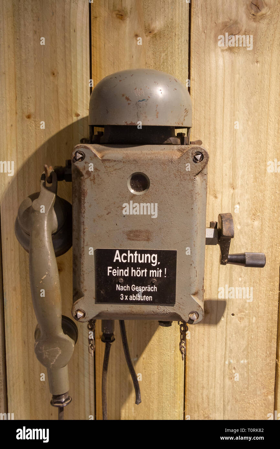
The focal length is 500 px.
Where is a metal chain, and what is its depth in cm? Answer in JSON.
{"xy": [183, 338], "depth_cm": 55.3}
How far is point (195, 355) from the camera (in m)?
0.63
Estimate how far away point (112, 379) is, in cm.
63.7
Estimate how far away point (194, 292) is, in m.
0.51
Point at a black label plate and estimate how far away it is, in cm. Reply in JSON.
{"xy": [135, 277], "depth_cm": 51.3}
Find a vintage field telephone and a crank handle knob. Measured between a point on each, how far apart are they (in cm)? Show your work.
Vintage field telephone: pixel (123, 225), depth ≈ 50.8 cm
Crank handle knob: pixel (247, 259), depth ≈ 54.4 cm
Gap across the image ≈ 14.0 cm
Depth gap = 54.4 − 50.8 = 3.6 cm
Distance = √(gap across the image² + depth gap²) = √(14.0² + 3.6²) = 14.5 cm
